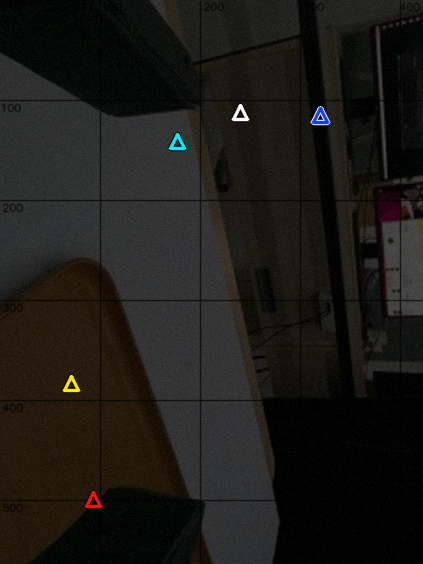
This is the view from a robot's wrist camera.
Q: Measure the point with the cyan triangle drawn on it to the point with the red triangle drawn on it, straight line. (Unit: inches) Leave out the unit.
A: 12.0
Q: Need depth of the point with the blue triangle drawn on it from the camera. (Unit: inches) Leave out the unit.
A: 40.1
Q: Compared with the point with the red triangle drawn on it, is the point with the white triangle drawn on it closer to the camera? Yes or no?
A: no
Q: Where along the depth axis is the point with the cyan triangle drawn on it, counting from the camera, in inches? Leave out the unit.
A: 15.3
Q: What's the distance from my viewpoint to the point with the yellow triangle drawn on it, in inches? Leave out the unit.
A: 9.3
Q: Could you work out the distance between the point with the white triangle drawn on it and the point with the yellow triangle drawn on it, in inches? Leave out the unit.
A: 51.6
